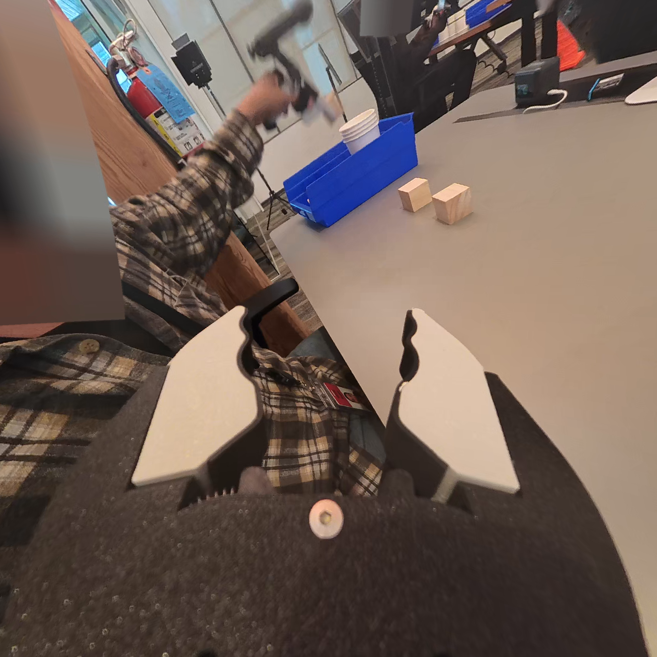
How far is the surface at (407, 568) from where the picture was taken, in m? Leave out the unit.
0.043

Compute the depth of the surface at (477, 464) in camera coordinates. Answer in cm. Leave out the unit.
6.2

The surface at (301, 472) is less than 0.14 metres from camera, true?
No

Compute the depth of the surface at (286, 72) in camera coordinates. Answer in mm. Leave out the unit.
519

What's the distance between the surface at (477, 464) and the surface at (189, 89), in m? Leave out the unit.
5.379

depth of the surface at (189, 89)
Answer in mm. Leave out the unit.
3807

